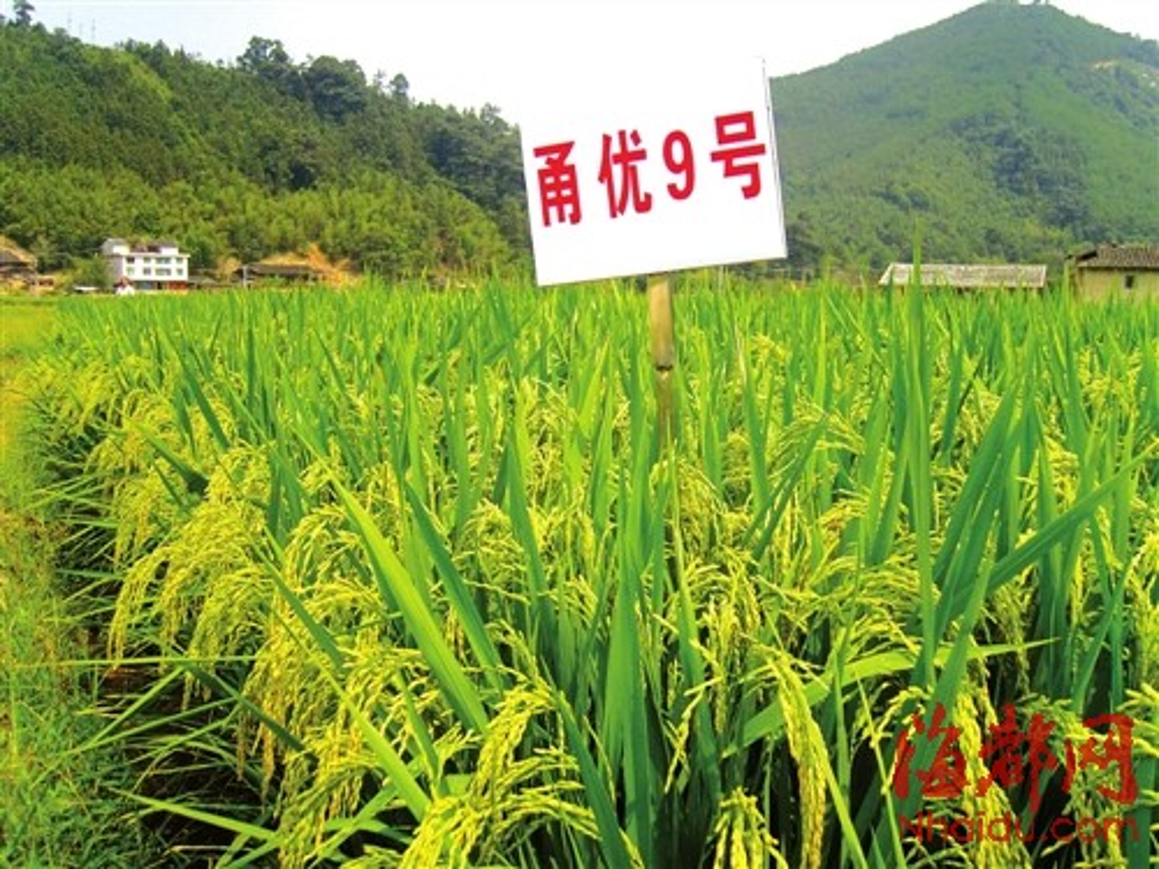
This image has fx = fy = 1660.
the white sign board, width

0.61 meters

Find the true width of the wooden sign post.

0.05 meters

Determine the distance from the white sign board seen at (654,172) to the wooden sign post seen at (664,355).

0.48 meters

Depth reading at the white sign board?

4.01 meters

